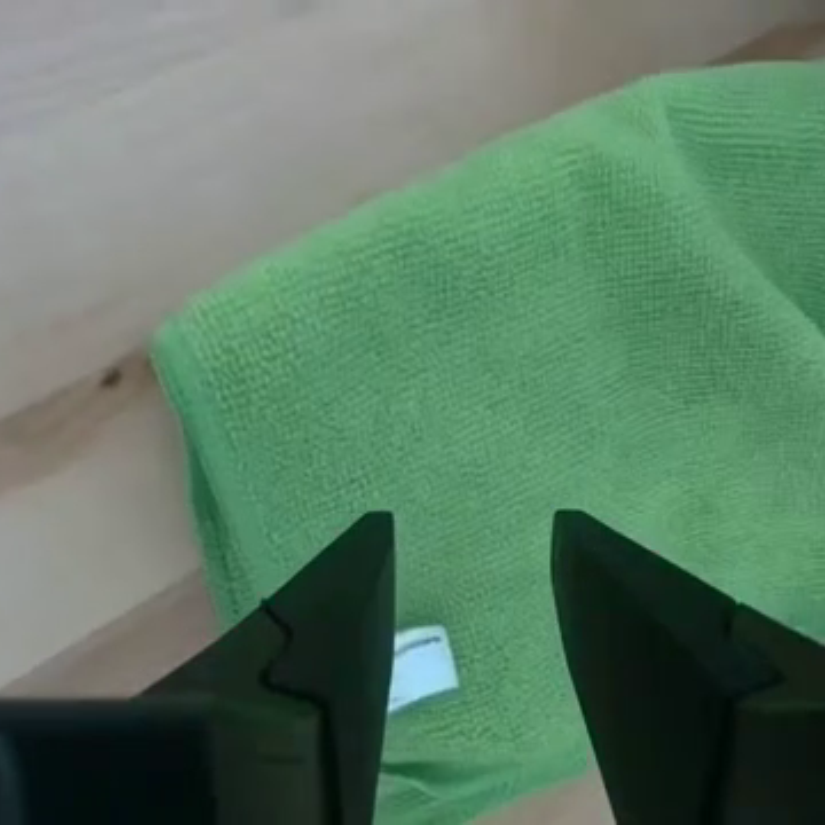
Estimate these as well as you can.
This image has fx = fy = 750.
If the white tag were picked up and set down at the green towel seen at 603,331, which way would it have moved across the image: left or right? right
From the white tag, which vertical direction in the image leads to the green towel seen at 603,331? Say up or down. up
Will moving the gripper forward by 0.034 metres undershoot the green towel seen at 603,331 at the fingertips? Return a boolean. true
